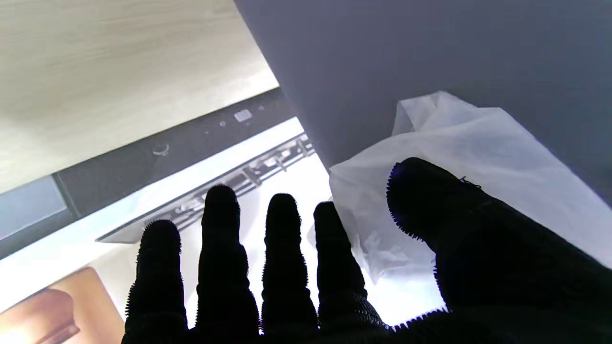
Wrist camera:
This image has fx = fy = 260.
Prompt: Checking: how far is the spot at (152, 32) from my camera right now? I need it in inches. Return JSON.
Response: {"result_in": 8.8}

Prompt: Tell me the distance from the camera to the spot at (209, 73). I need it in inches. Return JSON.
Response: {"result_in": 12.8}

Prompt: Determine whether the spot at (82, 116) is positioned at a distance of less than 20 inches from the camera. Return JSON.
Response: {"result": true}

